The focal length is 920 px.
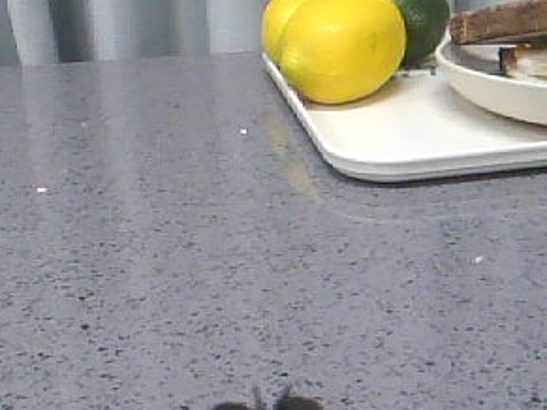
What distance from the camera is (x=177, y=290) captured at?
1.096 feet

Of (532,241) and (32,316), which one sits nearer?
(32,316)

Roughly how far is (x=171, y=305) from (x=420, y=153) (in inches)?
7.35

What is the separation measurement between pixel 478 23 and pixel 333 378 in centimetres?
31.6

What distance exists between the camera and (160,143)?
1.631 ft

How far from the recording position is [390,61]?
540 millimetres

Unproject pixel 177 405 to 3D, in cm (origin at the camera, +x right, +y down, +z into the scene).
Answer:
(-2.8, 5.8, 26.5)

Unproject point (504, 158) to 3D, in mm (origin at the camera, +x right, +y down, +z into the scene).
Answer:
(105, -21, 424)

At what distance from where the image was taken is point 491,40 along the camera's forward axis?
531mm

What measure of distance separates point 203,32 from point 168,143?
9.84 inches

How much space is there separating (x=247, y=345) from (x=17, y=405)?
0.073m

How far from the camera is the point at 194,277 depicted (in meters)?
0.343

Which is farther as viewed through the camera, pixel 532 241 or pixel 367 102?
pixel 367 102

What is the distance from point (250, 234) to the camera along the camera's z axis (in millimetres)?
378

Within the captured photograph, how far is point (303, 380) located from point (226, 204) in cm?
15.2

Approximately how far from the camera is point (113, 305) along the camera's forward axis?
0.326 m

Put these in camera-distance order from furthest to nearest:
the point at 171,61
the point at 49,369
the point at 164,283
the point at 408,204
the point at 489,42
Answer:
the point at 171,61, the point at 489,42, the point at 408,204, the point at 164,283, the point at 49,369

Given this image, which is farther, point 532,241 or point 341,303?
point 532,241

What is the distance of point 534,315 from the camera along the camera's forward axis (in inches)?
11.86

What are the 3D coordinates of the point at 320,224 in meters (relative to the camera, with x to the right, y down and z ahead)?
(0.019, 0.008, 0.382)

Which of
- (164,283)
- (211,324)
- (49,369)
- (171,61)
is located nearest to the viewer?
(49,369)

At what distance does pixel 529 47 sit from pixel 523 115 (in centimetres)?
6.8

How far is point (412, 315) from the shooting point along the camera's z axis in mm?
305
